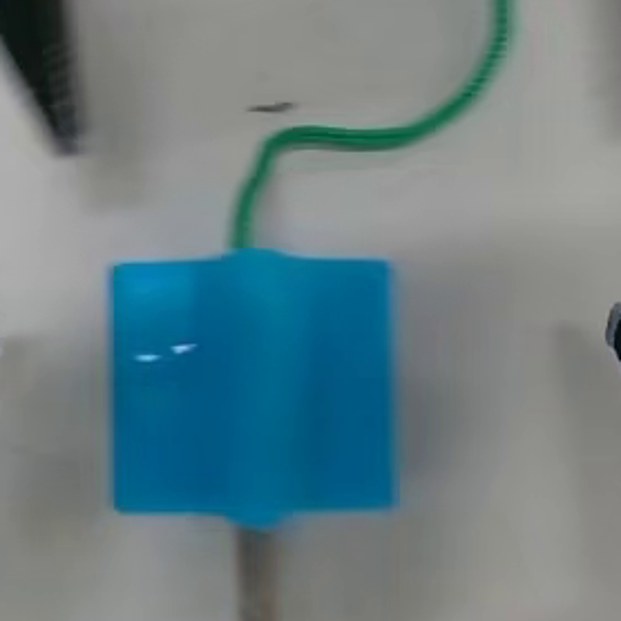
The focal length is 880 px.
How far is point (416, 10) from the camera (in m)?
0.128
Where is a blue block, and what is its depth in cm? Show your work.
Location: (255, 385)
Edges: (249, 248), (255, 527)
Apparent size = √((255 − 249)² + (527 − 248)²) = 279 px
Real size ≈ 3.1 cm
Distance from the camera = focal length × real size / apparent size = 880 × 3.1 / 279 = 9.8 cm
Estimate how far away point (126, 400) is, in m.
0.103
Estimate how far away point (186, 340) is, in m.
0.102
